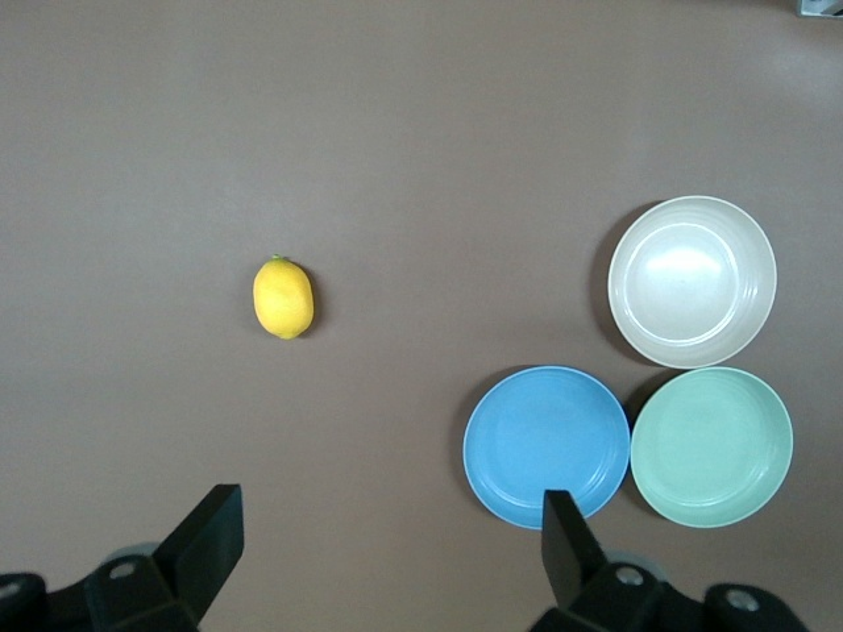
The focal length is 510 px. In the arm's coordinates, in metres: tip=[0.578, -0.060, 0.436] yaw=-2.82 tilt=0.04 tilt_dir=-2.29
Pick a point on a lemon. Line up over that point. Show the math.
Lemon: pixel (282, 290)
Spot straight below the gripper: (406, 348)
Offset right in the picture ≈ -0.125 m
Offset up in the picture ≈ 0.071 m
Picture right, in the arm's axes = (cos(yaw), sin(yaw)) = (cos(-2.82), sin(-2.82)) = (-0.949, -0.316)
Picture up, in the arm's axes = (-sin(yaw), cos(yaw)) = (0.316, -0.949)
Move = offset right × picture right + offset up × picture up = -0.125 × (-0.949, -0.316) + 0.071 × (0.316, -0.949) = (0.141, -0.028) m
Goal = tip + move = (0.578, -0.060) + (0.141, -0.028) = (0.719, -0.088) m
Length of the move = √(0.141² + (-0.028)²) = 0.144 m
Already lined up (within 0.02 m)? 0.144 ≥ 0.02, so no
